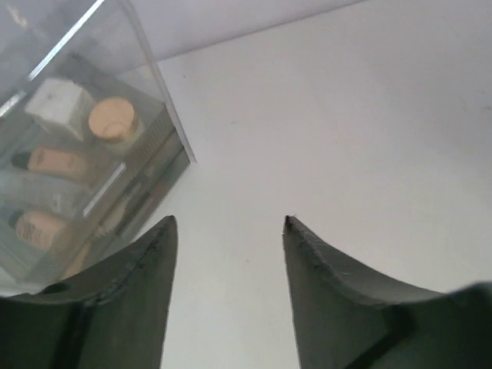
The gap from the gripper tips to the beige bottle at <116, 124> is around 11.3 inches.
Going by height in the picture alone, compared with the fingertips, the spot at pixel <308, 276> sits lower.
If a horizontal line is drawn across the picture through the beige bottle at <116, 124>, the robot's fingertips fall below it.
